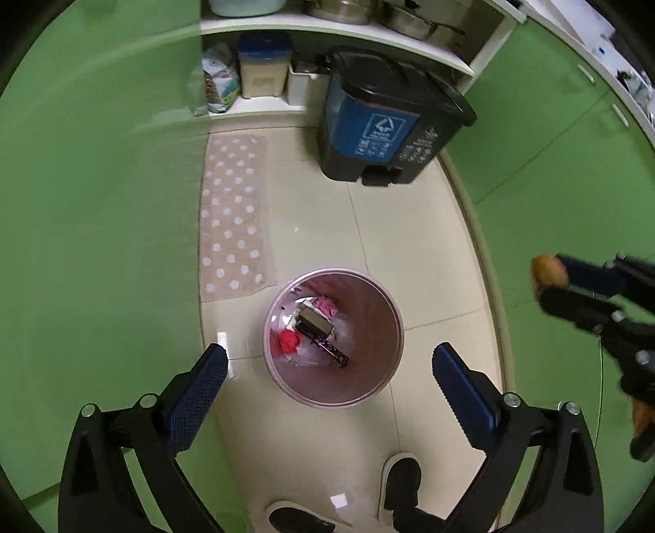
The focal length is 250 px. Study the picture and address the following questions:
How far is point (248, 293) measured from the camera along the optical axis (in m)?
0.631

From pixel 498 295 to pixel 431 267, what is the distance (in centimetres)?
29.3

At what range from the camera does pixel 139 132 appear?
216 millimetres

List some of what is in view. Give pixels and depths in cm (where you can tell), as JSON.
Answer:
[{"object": "dotted mat", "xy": [233, 213], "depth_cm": 68.2}, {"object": "small box", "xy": [315, 322], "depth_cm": 50.2}, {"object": "dark wrapper", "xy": [328, 349], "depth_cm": 51.5}, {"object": "red crumpled scrap", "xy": [289, 341], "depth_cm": 49.5}, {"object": "fruit", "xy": [547, 269]}, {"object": "pink waste bin", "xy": [391, 324], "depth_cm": 39.0}]

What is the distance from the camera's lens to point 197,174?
578 millimetres

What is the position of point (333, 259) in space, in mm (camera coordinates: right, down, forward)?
(10, -51, 709)

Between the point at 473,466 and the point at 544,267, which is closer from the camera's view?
the point at 544,267

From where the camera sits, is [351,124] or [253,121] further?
[253,121]

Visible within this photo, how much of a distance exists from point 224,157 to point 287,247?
1.313 feet

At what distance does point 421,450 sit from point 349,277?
24.38 inches

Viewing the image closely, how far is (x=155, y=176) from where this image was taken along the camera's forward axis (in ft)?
0.972

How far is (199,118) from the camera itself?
0.540 meters

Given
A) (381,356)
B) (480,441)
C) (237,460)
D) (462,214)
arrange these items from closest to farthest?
(480,441), (381,356), (237,460), (462,214)

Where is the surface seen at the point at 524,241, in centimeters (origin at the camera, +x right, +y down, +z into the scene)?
(62.0, -11.3, 62.2)

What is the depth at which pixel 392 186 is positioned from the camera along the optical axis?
0.840 m

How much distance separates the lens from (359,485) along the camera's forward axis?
533 millimetres

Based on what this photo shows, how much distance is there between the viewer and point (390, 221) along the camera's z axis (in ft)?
2.604

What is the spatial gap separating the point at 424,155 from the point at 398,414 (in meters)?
0.784
